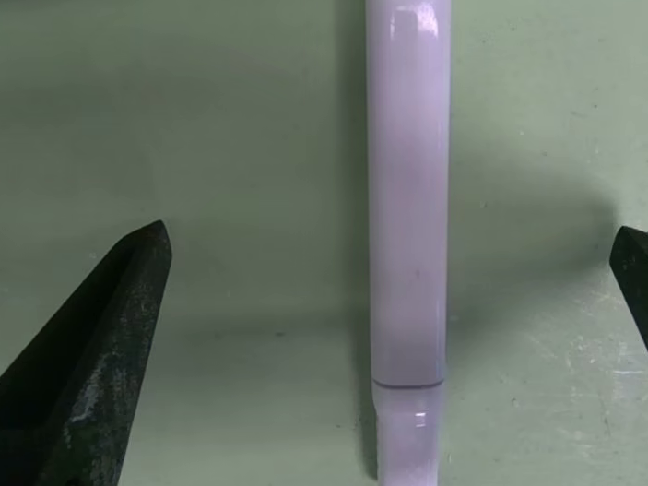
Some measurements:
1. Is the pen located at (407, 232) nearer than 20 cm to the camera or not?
Yes.
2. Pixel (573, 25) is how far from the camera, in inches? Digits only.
4.7
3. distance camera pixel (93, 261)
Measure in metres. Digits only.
0.135
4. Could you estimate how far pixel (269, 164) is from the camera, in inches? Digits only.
5.0
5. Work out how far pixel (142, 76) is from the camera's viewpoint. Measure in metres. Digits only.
0.124
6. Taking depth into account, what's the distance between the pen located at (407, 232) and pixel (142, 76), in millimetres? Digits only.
63
